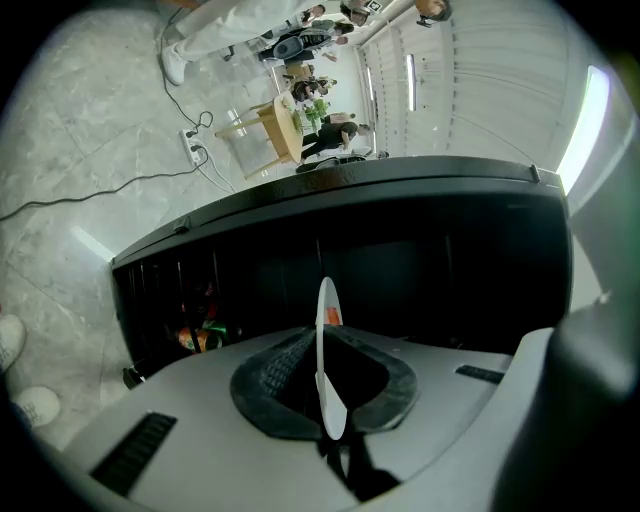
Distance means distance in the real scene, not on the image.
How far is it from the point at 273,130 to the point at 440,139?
121.78 inches

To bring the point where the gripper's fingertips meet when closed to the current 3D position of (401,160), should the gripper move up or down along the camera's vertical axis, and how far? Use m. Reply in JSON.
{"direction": "up", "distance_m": 0.123}

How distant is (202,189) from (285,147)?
55.3 centimetres

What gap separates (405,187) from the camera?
9.5 centimetres

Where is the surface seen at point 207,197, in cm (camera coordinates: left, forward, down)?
(61.7, 70.1, -31.2)

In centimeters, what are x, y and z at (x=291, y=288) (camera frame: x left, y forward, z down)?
(7.5, 40.4, 9.6)

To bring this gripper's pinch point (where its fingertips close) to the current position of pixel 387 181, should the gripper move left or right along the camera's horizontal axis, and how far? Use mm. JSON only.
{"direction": "right", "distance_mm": 42}

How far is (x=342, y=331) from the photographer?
92 millimetres

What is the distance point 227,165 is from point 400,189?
3.785ft

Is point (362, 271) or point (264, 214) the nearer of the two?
point (264, 214)

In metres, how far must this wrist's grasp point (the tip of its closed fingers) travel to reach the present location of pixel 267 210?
0.102

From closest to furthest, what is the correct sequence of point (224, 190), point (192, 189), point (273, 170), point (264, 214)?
point (264, 214)
point (192, 189)
point (224, 190)
point (273, 170)

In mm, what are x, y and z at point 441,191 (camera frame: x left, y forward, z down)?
(-89, 88, -45)

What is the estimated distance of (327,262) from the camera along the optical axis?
1.284 ft

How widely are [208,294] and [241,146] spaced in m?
1.214

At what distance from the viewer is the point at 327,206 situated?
0.353 feet

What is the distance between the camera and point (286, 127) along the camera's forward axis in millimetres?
810

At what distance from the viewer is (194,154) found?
22.35 inches

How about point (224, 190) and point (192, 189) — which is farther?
point (224, 190)

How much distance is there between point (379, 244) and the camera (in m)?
0.369

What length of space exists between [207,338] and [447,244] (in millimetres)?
641

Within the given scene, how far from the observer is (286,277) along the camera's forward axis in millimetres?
406

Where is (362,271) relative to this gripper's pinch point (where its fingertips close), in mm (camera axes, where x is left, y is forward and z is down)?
(-104, 268, -7)

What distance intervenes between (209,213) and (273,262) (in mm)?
291

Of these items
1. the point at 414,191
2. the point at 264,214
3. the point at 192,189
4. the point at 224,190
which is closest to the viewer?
the point at 414,191

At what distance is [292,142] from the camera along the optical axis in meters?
0.902

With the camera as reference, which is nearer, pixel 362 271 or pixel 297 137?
pixel 362 271
